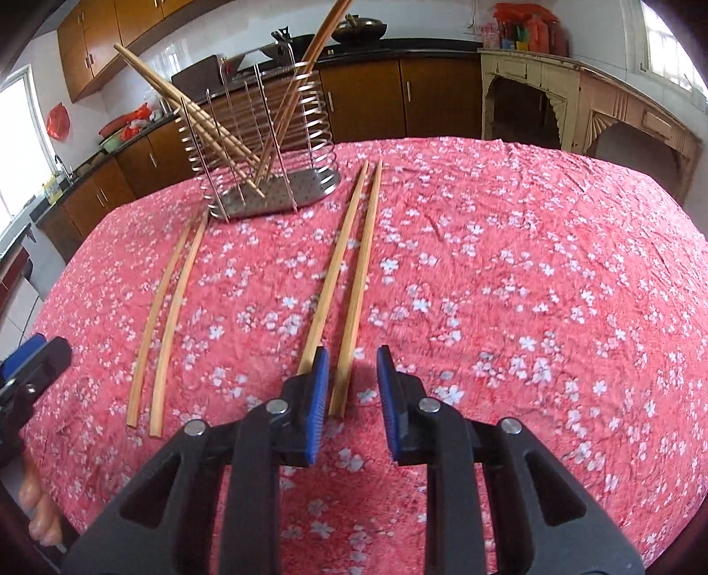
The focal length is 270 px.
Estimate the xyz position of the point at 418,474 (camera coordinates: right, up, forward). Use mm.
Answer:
(27, -77, 92)

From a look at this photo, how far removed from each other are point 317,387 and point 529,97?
1.54 meters

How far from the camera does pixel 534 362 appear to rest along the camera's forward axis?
113 mm

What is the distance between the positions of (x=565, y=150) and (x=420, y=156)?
21.76 inches

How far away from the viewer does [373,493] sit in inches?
3.50

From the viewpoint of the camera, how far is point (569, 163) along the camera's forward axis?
26.0cm

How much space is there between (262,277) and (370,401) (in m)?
0.11

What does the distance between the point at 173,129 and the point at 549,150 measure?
1.68m

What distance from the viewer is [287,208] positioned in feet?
0.77

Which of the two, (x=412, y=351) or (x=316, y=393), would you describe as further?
(x=412, y=351)

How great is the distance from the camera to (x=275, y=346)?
144mm

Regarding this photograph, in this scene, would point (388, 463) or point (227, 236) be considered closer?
point (388, 463)

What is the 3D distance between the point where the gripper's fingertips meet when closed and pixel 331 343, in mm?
19

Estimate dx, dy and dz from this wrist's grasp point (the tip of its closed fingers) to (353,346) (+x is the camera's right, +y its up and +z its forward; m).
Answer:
(-0.001, 0.007, 0.007)

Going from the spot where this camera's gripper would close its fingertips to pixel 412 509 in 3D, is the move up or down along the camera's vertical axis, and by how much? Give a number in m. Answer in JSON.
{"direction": "down", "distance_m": 0.053}

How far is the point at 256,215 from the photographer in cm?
24.0

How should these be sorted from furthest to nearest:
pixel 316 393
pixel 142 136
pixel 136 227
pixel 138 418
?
pixel 142 136
pixel 136 227
pixel 138 418
pixel 316 393

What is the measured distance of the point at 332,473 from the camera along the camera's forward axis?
0.10 m

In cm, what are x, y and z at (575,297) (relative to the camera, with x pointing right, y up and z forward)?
(14.3, -0.5, 13.2)

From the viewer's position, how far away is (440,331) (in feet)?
0.45

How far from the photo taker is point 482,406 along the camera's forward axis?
106mm

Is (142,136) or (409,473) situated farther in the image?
(142,136)

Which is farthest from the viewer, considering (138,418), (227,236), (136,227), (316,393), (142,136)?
(142,136)

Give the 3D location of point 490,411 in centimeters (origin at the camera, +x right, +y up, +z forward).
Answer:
(6.2, -5.6, 10.3)

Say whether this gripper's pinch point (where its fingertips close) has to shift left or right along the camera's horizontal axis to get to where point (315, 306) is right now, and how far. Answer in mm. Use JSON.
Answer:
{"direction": "left", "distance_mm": 23}

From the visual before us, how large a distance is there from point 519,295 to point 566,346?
1.72 inches

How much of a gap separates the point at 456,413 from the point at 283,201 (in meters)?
0.22
